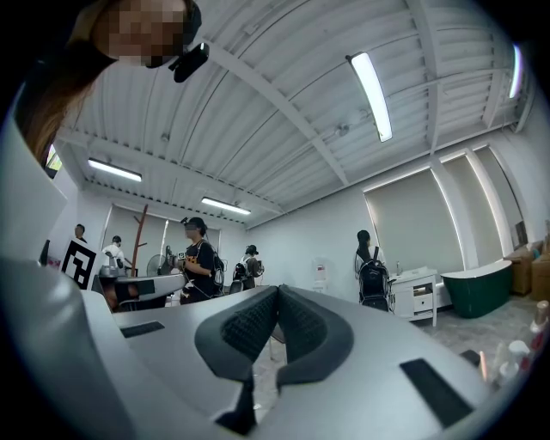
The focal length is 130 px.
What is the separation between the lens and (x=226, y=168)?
8.106ft

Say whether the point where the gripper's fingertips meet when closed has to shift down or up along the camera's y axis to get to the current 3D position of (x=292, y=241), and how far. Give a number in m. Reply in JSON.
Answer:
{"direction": "down", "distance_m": 0.586}

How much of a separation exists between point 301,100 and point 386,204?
2.639 meters

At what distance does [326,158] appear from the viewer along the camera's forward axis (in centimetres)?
208.9

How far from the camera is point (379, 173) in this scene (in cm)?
252.1

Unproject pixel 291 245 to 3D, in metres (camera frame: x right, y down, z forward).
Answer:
(0.440, 0.741, 3.826)

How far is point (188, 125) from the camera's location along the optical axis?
1497mm

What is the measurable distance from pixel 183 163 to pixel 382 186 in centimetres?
436.2

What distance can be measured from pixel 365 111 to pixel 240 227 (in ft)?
16.888

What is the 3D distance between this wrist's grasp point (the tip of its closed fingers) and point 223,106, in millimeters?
2140

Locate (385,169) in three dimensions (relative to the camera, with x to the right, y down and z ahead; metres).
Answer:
(2.384, -1.120, 2.270)

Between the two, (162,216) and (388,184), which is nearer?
(388,184)

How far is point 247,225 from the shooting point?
5.372 m

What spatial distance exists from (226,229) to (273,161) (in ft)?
11.226

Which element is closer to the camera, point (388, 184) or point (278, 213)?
point (388, 184)

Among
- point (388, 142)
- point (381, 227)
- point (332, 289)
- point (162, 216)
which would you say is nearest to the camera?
point (388, 142)

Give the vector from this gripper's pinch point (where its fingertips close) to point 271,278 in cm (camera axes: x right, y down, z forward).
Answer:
(-18.7, 188.3, 399.7)

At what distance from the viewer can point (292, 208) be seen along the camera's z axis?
153.50 inches

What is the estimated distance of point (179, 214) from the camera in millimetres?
3760

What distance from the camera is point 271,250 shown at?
14.228ft

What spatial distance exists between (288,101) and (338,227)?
2.728 m

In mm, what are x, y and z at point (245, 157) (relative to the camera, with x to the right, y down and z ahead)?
(-593, -1180, 2268)

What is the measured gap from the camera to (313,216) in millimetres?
3543

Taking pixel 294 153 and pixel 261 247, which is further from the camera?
pixel 261 247

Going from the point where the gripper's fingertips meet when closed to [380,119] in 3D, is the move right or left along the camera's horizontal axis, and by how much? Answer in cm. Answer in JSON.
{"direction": "right", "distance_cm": 133.6}

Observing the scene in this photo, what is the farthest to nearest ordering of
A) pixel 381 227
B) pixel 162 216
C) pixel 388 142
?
1. pixel 162 216
2. pixel 381 227
3. pixel 388 142

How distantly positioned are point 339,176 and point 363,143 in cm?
83.0
